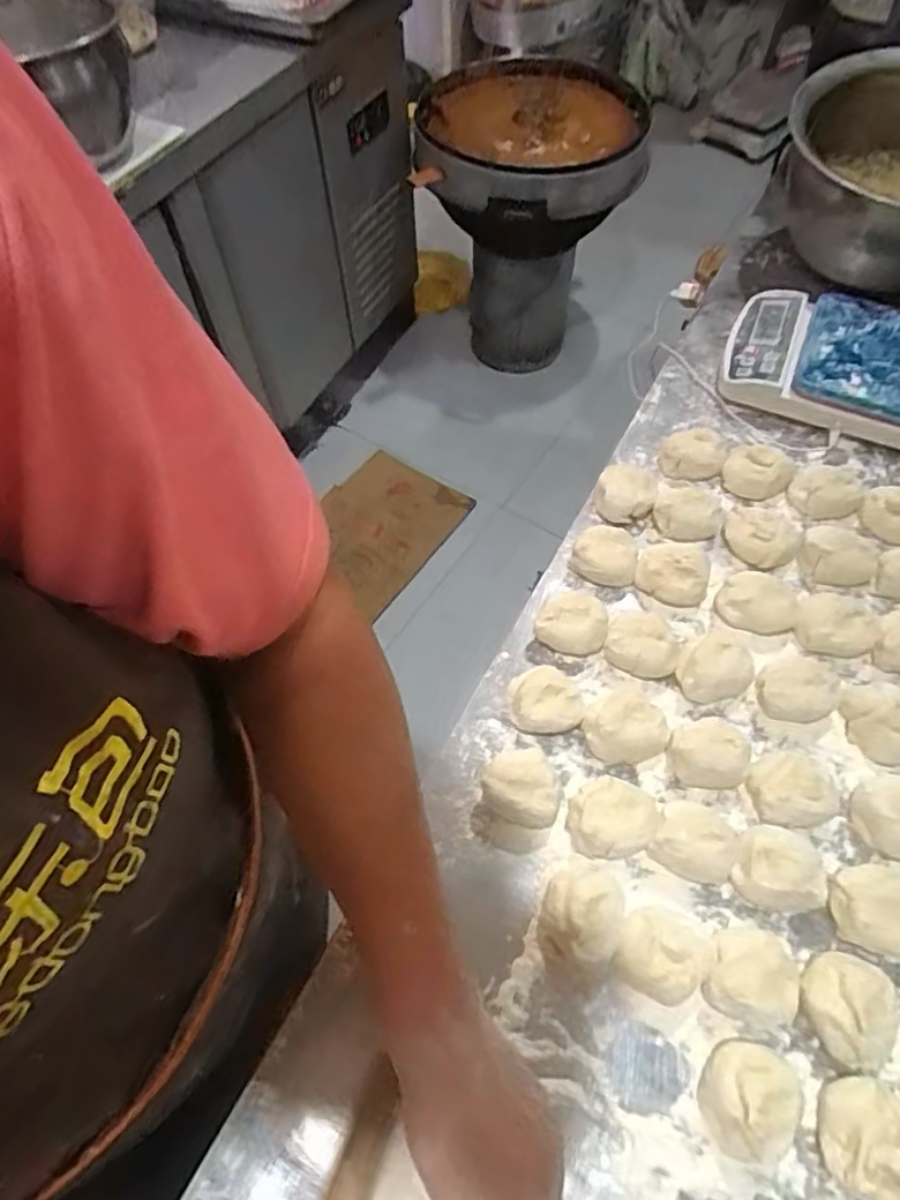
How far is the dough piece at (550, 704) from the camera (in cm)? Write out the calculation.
Edge pixels: (507, 704), (584, 704)
Actual size ~ 5.7 cm
Apparent size = 584 - 507 = 77 px
Focal length ~ 670 px
Depth = focal length * actual size / apparent size = 670 * 5.7 / 77 = 49.6 cm
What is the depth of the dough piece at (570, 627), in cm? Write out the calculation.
Edge pixels: (534, 623), (608, 623)
Actual size ~ 5.7 cm
Apparent size = 608 - 534 = 74 px
Depth = focal length * actual size / apparent size = 670 * 5.7 / 74 = 51.6 cm
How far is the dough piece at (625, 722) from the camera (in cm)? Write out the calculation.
Edge pixels: (580, 728), (669, 728)
Actual size ~ 6.2 cm
Apparent size = 669 - 580 = 89 px
Depth = focal length * actual size / apparent size = 670 * 6.2 / 89 = 46.7 cm
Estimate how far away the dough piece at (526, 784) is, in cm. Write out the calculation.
Edge pixels: (529, 747), (529, 829)
Actual size ~ 5.6 cm
Apparent size = 829 - 747 = 82 px
Depth = focal length * actual size / apparent size = 670 * 5.6 / 82 = 45.8 cm
